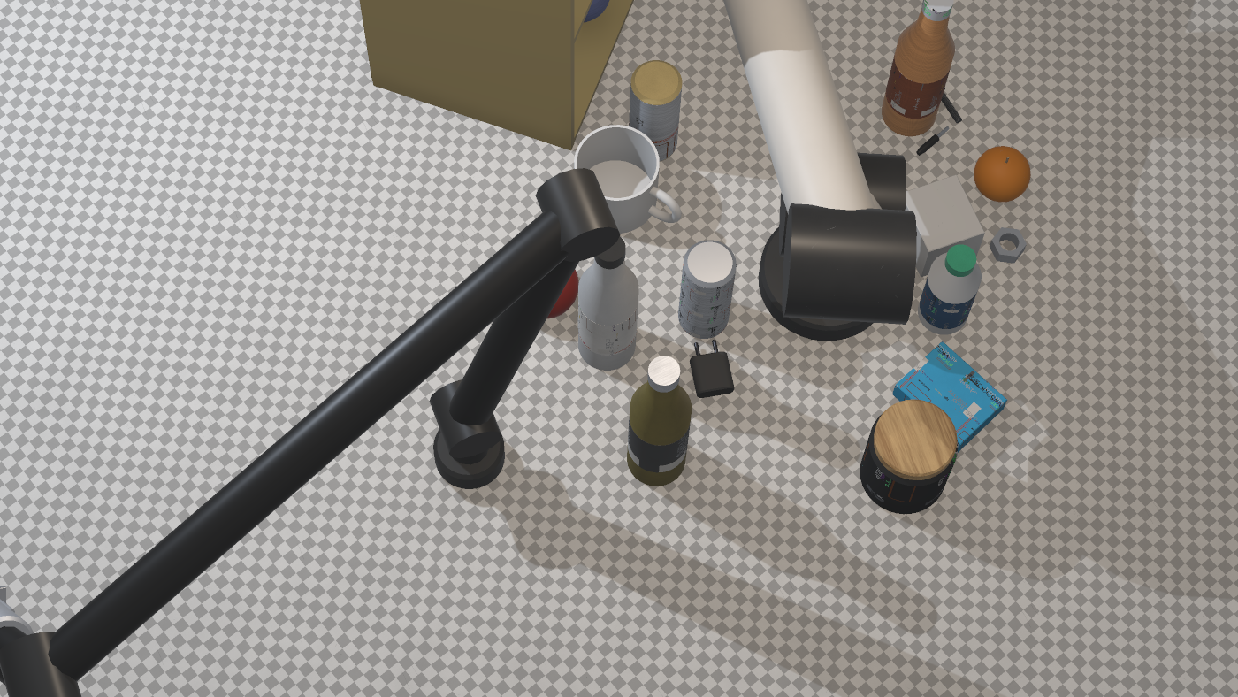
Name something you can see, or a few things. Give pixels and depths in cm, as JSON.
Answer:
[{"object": "nut", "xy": [1011, 237], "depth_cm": 251.4}, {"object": "bottle", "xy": [659, 425], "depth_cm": 226.6}]

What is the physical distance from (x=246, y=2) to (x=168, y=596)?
918mm

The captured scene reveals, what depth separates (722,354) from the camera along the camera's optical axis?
244.4 centimetres

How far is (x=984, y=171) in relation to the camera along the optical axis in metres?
2.502

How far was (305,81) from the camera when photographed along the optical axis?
101.71 inches

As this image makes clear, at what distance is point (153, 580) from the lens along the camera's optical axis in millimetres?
1905

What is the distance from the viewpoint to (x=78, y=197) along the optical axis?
2.523m

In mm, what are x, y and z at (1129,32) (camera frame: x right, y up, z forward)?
(566, 350, 2626)

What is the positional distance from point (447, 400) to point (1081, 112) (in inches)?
31.19

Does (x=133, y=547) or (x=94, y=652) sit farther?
(x=133, y=547)

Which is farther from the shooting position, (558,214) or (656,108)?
(656,108)

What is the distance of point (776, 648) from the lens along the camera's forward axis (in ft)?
7.674

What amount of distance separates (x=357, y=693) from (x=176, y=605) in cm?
20.3

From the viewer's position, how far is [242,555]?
236.8cm

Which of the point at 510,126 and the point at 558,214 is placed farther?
the point at 510,126

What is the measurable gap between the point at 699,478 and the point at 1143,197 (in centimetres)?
58.1

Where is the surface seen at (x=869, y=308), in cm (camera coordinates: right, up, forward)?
(23.1, 3.7, 218.5)

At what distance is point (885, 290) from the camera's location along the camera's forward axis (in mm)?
2171
